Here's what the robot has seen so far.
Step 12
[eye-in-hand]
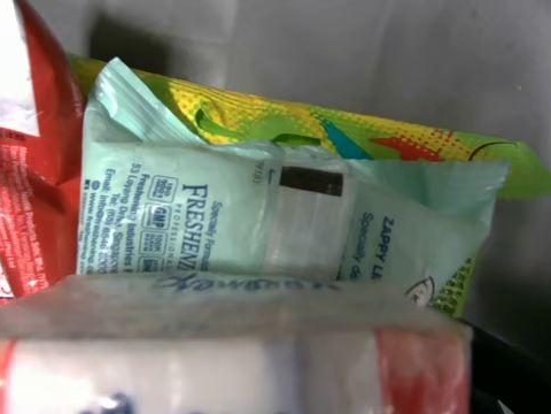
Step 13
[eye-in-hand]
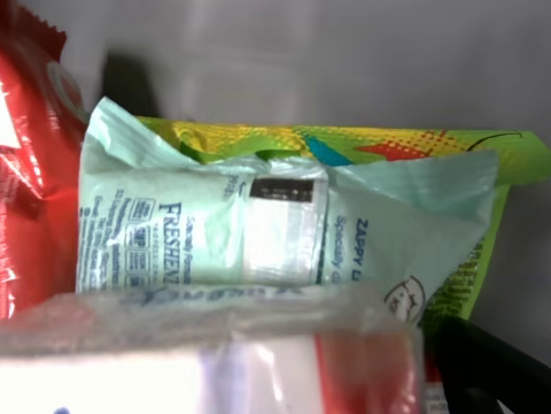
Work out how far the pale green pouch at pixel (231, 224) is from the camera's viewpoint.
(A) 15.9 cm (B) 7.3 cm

(B) 7.3 cm

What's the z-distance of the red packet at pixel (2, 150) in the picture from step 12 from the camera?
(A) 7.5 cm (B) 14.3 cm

(A) 7.5 cm

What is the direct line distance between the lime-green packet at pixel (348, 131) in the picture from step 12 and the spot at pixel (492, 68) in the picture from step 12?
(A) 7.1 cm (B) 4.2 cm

(B) 4.2 cm

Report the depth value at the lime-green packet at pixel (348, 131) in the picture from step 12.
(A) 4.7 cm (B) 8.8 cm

(B) 8.8 cm

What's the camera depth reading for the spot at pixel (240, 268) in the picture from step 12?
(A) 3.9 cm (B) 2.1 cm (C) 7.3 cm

(C) 7.3 cm

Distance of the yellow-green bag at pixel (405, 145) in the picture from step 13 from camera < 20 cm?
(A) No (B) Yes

(B) Yes

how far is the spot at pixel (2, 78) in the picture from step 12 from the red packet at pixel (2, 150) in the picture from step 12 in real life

1.5 cm.

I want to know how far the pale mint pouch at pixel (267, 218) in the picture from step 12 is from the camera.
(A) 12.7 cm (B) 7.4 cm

(B) 7.4 cm

